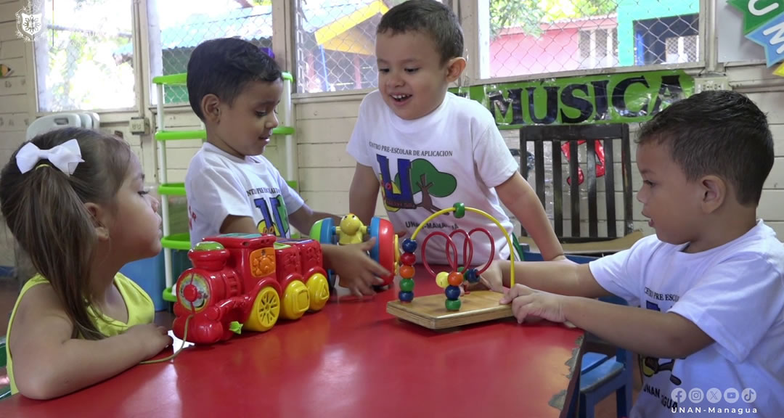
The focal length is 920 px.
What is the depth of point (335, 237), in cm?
140.6
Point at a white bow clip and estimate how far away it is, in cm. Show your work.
Position in the image: (52, 155)
Edge pixels: (17, 157), (80, 155)
Apparent size = √((80 - 17)² + (157 - 155)²) = 63 px
Real size ≈ 7.9 cm
Distance from the camera = focal length × real size / apparent size = 920 × 7.9 / 63 = 115.4 cm
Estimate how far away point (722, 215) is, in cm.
122.9
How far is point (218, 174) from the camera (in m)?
1.462
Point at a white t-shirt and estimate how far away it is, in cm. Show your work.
Position in the image: (438, 172)
Edge pixels: (365, 96), (508, 256)
Apparent size = √((508 - 365)² + (256 - 96)²) = 215 px
Real size ≈ 38.5 cm
Distance from the camera = focal length × real size / apparent size = 920 × 38.5 / 215 = 164.7 cm
